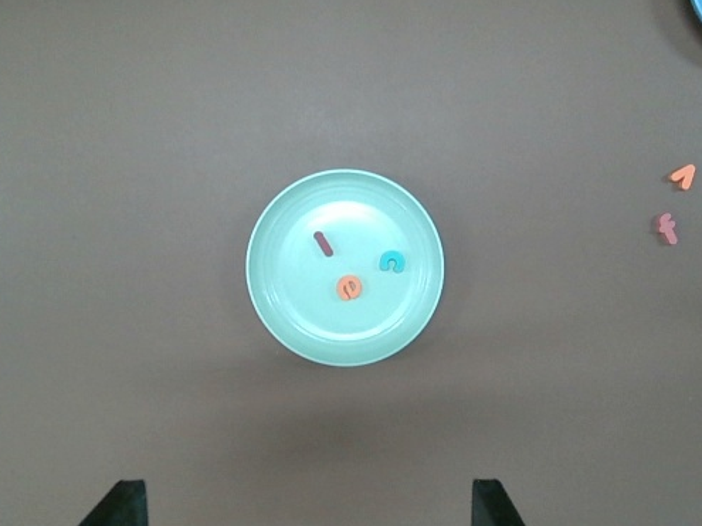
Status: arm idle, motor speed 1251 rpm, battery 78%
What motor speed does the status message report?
1251 rpm
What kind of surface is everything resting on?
Everything rests on a plain, smooth grey-brown surface.
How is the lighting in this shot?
Soft and fairly dim, with faint shadows.
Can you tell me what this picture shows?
Seen from above, a round pale turquoise plate holds three small colourful letter-like pieces, with two more pieces lying off to the right and two dark gripper tips at the bottom edge.
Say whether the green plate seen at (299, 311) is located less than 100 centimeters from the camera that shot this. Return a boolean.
True
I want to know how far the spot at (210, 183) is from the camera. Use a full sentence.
The spot at (210, 183) sits 56.5 centimeters from the camera.
